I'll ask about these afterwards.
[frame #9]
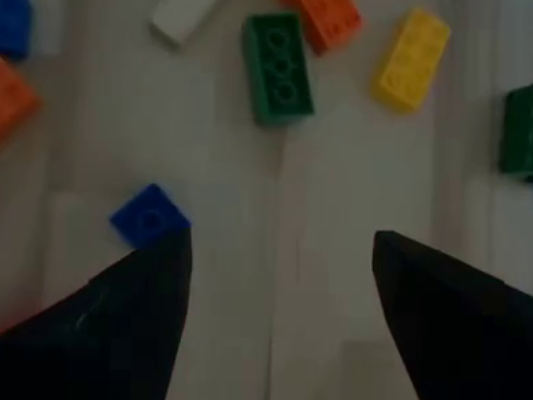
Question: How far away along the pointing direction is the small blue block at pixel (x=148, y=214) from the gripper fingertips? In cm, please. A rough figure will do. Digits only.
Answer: 12

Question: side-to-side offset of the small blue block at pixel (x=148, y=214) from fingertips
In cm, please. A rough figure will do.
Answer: left: 6

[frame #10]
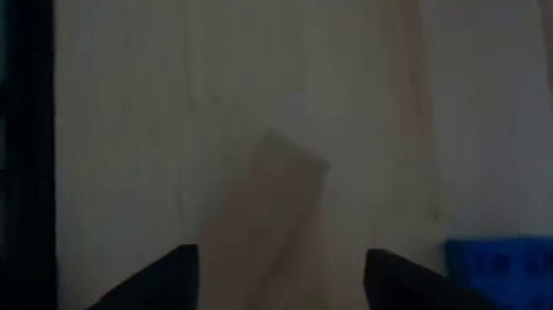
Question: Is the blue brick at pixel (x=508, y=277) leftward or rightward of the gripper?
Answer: right

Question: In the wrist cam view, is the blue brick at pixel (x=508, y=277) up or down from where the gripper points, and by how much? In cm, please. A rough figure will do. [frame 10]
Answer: down: 2

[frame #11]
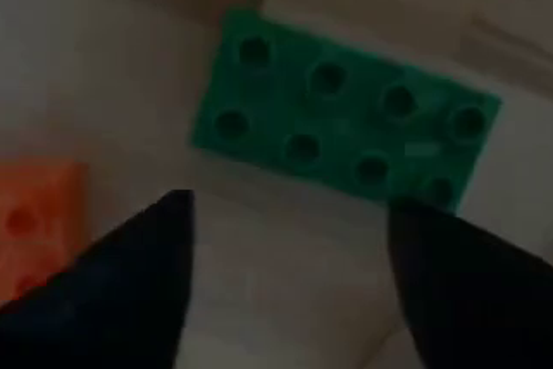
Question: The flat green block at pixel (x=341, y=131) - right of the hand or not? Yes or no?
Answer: Yes

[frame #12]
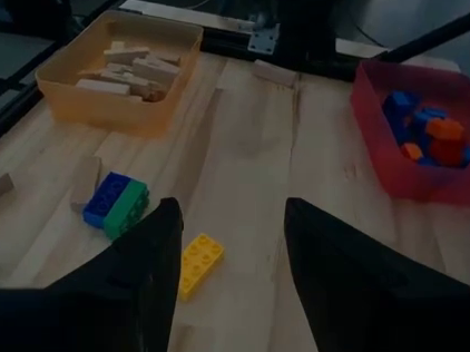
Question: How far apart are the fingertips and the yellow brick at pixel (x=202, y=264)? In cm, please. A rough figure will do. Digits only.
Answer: 26

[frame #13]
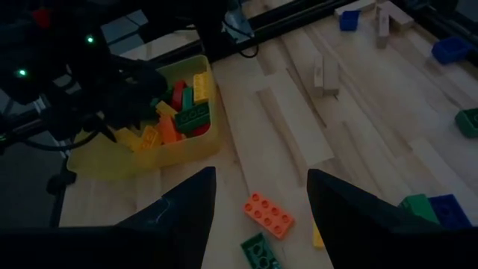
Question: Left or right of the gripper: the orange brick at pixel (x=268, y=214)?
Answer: right

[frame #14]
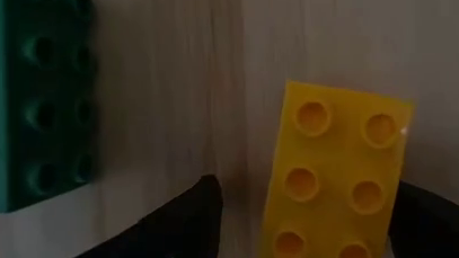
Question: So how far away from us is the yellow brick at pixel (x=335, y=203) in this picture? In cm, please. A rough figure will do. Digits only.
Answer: 8

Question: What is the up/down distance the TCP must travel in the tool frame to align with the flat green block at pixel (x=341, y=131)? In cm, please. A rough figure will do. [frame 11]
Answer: up: 1

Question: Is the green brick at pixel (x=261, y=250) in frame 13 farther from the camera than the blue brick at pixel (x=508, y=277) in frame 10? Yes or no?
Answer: Yes

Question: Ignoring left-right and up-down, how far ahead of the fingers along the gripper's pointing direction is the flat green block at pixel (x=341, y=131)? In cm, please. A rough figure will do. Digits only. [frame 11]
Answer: 2

